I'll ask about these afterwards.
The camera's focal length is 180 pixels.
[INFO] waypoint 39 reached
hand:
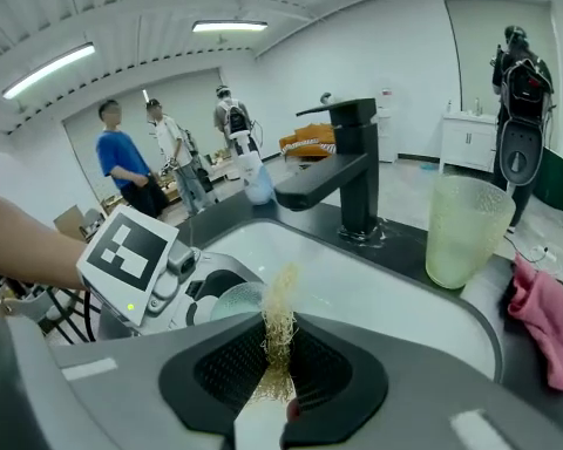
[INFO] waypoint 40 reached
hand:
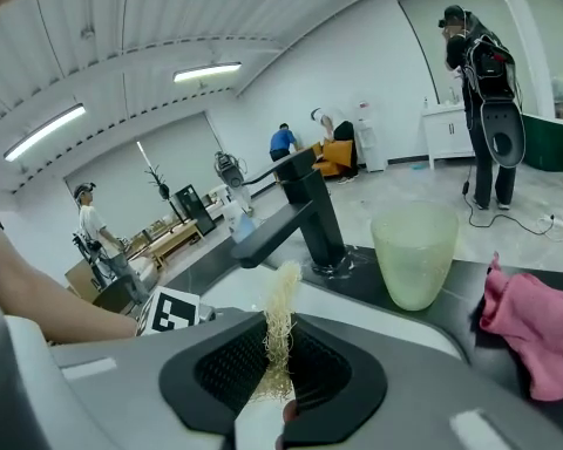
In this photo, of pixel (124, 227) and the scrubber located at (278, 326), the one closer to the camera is the scrubber located at (278, 326).
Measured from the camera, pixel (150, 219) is 327.4 cm away.
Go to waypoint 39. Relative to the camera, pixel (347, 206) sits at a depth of 23.0 cm.
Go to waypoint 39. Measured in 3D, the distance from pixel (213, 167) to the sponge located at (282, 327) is 423.2 cm.
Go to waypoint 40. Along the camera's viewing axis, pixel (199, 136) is 374.8 cm out.
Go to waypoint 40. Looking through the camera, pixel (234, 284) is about 36.6 cm away.
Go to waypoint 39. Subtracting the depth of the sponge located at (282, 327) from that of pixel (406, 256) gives 10.5 cm.
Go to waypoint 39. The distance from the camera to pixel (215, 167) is 376.9 cm.
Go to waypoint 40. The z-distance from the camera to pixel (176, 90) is 272.6 cm.
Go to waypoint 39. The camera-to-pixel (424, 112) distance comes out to 191.1 cm.
